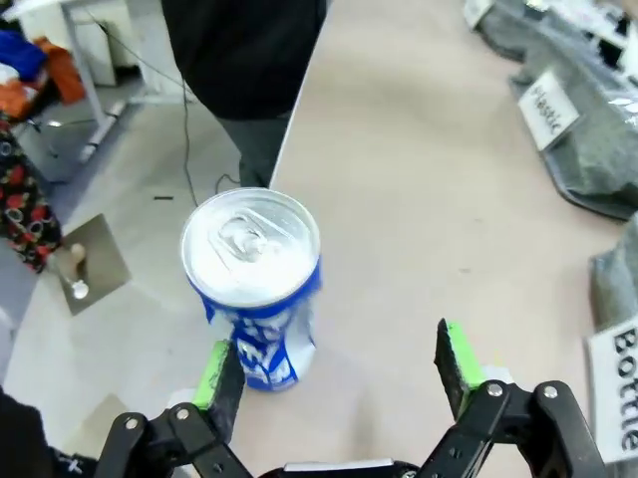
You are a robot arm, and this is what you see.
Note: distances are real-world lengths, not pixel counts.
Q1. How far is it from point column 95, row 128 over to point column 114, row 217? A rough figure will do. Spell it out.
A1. sixty-seven centimetres

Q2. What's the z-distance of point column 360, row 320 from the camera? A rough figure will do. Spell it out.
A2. twenty-five centimetres

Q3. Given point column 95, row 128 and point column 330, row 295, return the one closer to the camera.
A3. point column 330, row 295

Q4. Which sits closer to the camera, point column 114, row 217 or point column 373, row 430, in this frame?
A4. point column 373, row 430

